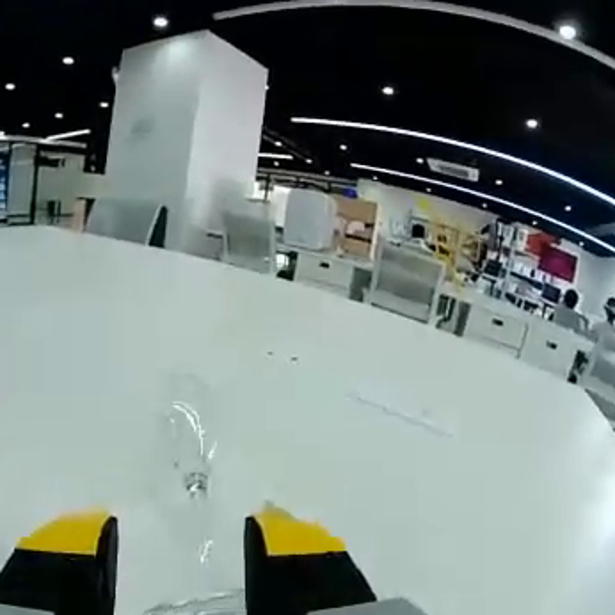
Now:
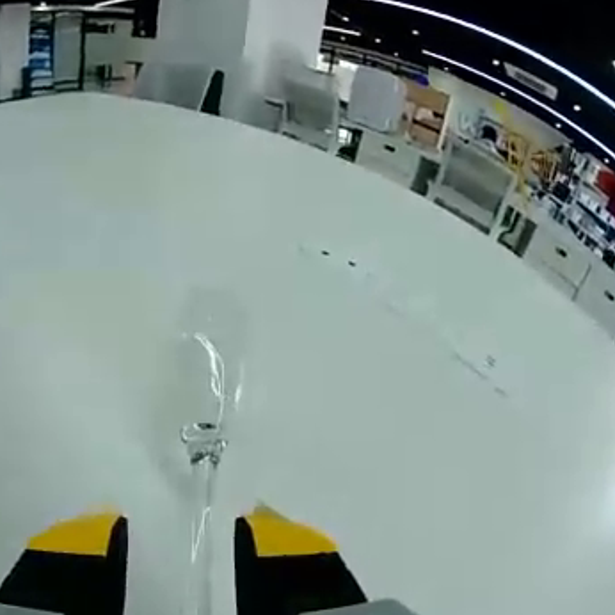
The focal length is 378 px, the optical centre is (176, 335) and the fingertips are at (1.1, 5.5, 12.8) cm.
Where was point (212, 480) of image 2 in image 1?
[199, 511]
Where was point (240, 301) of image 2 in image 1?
[207, 389]
